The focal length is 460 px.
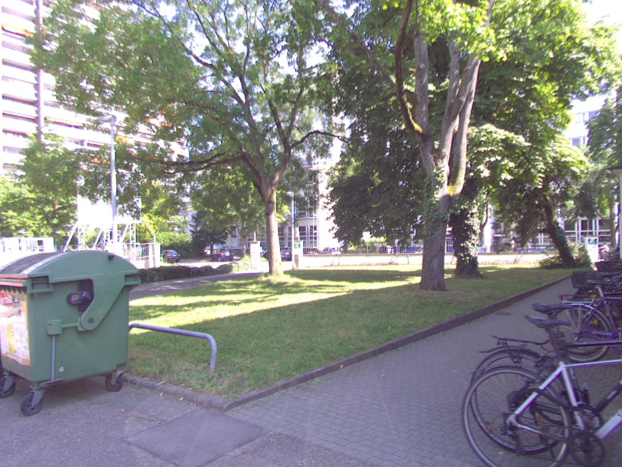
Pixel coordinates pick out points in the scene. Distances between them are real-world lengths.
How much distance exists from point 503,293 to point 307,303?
5418 millimetres

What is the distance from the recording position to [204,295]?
13220 millimetres

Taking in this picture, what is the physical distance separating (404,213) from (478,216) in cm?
308

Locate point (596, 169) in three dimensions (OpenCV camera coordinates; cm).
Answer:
(1341, -294, 2116)

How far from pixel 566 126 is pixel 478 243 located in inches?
278

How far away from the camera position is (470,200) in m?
15.3

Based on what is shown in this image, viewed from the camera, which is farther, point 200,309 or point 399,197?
point 399,197

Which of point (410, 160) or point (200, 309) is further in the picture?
point (410, 160)

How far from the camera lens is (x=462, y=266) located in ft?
57.5

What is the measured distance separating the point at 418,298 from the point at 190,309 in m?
5.10

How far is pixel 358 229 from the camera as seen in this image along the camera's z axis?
2265cm

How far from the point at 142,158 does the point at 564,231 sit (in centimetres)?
2025

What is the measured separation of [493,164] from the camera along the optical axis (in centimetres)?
1712

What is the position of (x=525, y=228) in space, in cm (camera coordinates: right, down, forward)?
(1091, -24, 2298)

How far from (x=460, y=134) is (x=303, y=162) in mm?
12658

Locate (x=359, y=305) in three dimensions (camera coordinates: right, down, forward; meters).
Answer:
(1.03, 1.48, 9.70)

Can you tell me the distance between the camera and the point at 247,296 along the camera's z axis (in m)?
12.6

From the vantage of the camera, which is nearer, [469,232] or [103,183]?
[103,183]

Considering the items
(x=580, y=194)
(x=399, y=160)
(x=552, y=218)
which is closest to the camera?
(x=399, y=160)

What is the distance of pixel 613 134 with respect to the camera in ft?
104

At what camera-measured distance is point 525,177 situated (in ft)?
68.9

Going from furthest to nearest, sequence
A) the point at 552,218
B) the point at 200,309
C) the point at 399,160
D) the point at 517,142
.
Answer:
the point at 552,218 → the point at 399,160 → the point at 517,142 → the point at 200,309

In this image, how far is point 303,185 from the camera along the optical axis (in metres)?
24.1
